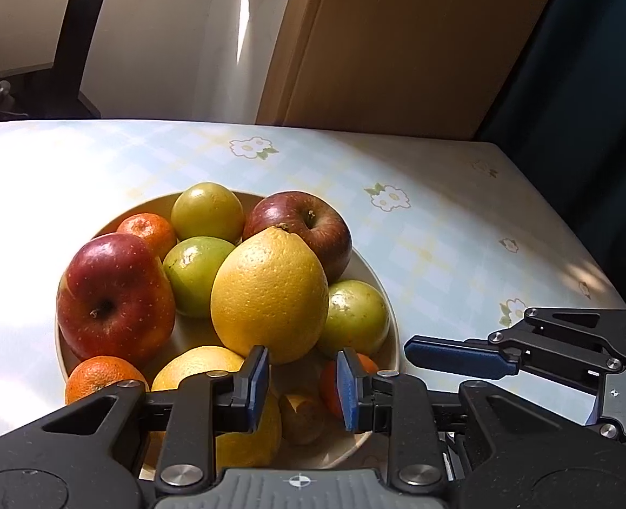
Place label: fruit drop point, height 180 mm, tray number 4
Operator: how far the spot near (x=303, y=416) from the surface at (x=217, y=149)
Give it in centimeters. No need to be exact. Spell it out.
Robot: twenty-five centimetres
Operator: What distance is the surface at (x=231, y=191) from the camera at (centimeters)? No need to be exact. Spell it out.
Robot: twenty-five centimetres
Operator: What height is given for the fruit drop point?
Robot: 180 mm
Operator: Identify whichever of the spot near (x=303, y=416) and the surface at (x=217, y=149) lies farther from the camera.
Robot: the surface at (x=217, y=149)
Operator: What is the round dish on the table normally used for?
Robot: Holding or serving food
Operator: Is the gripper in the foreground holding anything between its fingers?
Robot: No, its fingers are open and it does not appear to be holding anything.
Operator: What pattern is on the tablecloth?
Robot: Pale checks with white flowers
